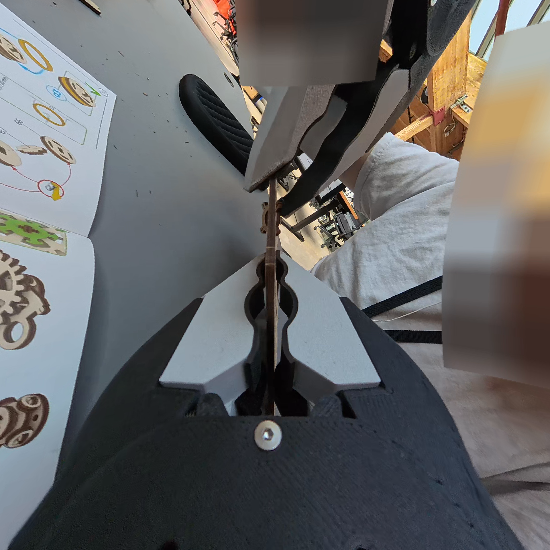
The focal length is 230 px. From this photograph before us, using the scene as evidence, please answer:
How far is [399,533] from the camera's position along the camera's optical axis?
0.125ft

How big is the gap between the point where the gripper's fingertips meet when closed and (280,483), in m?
0.12

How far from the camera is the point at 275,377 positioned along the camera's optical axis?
0.12 meters

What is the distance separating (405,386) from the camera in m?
0.06

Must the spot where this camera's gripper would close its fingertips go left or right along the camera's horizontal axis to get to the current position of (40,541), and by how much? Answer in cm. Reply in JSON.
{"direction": "left", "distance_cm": 4.1}

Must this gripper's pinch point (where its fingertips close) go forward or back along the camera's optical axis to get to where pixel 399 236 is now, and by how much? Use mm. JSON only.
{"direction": "forward", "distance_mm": 200}

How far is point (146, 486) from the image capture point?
0.142 feet

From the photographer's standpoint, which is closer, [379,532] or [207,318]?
[379,532]

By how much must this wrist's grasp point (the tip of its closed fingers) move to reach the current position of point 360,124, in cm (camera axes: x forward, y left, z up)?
(-2.4, -4.8, 7.0)

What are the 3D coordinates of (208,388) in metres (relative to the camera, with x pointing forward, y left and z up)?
(0.064, 0.019, -0.031)

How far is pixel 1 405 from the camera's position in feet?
0.23

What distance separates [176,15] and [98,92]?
0.44 meters

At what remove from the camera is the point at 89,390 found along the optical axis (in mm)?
100

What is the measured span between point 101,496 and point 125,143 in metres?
0.22

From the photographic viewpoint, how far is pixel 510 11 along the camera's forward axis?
142.47 inches

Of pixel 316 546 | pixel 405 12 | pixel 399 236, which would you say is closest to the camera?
pixel 316 546

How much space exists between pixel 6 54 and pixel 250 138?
1.104 ft

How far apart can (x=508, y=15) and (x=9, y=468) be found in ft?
21.79

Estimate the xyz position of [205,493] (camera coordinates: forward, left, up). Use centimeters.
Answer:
(4.2, 1.3, -4.0)

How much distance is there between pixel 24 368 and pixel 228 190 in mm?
265

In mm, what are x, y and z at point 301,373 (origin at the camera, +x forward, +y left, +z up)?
(69, -8, -30)

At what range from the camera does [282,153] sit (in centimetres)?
10.8

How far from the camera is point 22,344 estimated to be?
0.08 meters

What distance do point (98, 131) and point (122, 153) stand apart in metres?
0.02

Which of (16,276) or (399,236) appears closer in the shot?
(16,276)

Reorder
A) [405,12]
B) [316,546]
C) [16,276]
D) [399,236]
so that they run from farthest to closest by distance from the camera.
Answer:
[399,236] > [405,12] > [16,276] > [316,546]
